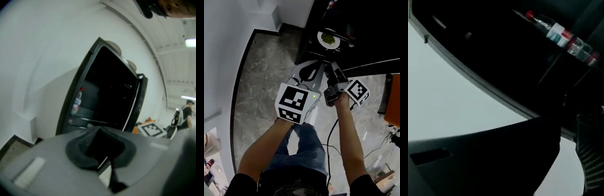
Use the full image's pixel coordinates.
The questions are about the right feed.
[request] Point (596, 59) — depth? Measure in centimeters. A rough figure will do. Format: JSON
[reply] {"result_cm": 34}
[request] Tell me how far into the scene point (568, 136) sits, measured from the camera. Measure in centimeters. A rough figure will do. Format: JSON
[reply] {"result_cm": 25}
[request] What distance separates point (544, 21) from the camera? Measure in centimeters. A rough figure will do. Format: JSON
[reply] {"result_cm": 35}
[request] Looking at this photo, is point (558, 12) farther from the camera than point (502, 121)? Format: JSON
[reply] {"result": false}
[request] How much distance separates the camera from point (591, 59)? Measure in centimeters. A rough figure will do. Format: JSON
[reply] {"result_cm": 34}
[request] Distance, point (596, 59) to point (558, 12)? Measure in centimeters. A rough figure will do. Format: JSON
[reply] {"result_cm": 22}
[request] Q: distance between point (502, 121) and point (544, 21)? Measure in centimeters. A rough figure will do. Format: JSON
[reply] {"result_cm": 63}
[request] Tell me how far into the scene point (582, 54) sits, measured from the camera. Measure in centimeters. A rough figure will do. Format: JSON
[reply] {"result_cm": 35}
